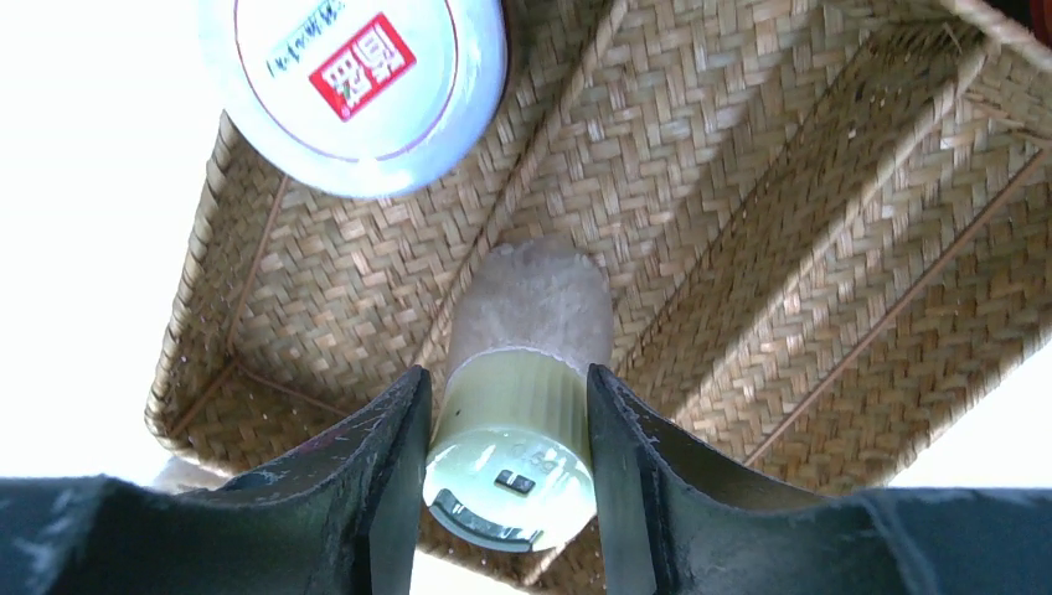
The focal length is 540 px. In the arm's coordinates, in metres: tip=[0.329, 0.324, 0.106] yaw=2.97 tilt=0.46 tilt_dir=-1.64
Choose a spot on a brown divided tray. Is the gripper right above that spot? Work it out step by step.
Brown divided tray: pixel (779, 151)
Spot straight below the gripper: (522, 294)
Gap right in the picture ≈ 0.097 m
Gap up in the picture ≈ 0.050 m
Picture right, in the arm's axes = (cos(yaw), sin(yaw)) = (cos(2.97), sin(2.97)) = (-0.985, 0.171)
Picture up, in the arm's axes = (-sin(yaw), cos(yaw)) = (-0.171, -0.985)
Move = gap right × picture right + gap up × picture up = 0.097 × (-0.985, 0.171) + 0.050 × (-0.171, -0.985) = (-0.104, -0.033) m
Goal = tip + move = (0.329, 0.324) + (-0.104, -0.033) = (0.225, 0.291) m
Distance to move = √((-0.104)² + (-0.033)²) = 0.109 m
Lined up (within 0.02 m)? 0.109 ≥ 0.02, so no
